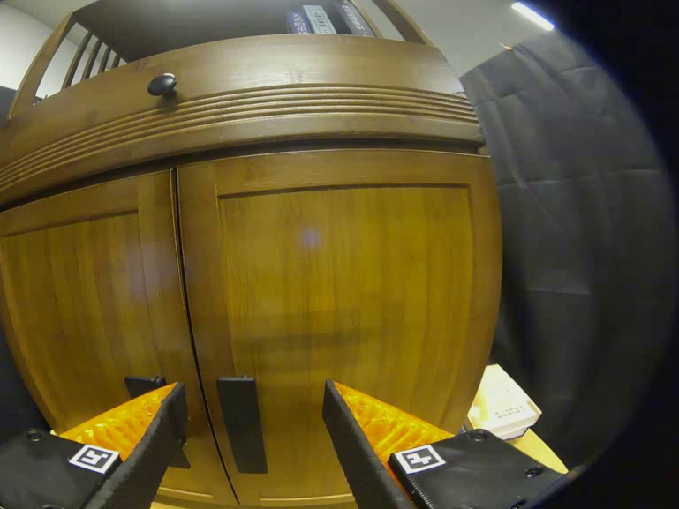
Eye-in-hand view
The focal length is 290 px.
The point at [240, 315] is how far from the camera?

Close to 20.5 centimeters.

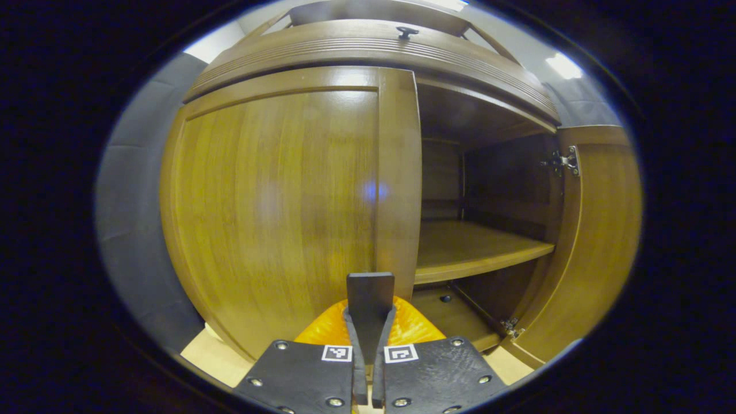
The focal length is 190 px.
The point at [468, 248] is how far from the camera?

Close to 24.3 centimeters.

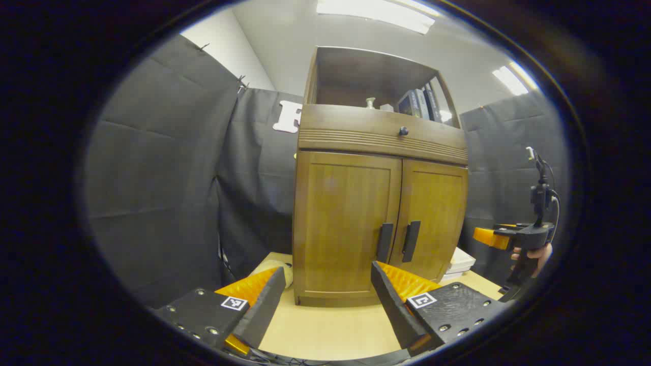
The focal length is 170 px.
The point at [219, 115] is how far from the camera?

Close to 76.7 centimeters.

